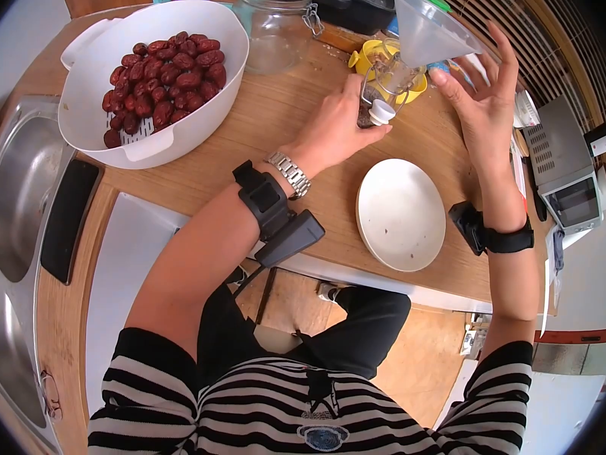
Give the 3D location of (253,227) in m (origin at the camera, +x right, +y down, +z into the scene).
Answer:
(-0.046, 0.001, 0.213)

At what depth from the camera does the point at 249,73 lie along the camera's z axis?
11.18 inches

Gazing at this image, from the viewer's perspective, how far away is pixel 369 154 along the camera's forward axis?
31.2cm

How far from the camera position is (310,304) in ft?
3.278

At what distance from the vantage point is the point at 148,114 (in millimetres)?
227

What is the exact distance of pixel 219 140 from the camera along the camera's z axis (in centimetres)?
26.2

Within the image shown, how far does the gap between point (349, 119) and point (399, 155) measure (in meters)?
0.152

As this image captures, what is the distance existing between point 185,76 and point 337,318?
107.4 cm

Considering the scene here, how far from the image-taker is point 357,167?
0.997 ft

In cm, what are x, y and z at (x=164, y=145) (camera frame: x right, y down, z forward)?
(-11.0, -6.5, 15.4)

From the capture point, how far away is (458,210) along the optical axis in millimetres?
229

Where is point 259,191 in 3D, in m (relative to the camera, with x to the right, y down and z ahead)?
(-0.038, -0.031, 0.201)

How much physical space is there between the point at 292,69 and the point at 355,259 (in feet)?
0.974

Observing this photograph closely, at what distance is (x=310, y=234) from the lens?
225 mm

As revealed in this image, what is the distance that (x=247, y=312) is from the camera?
925mm
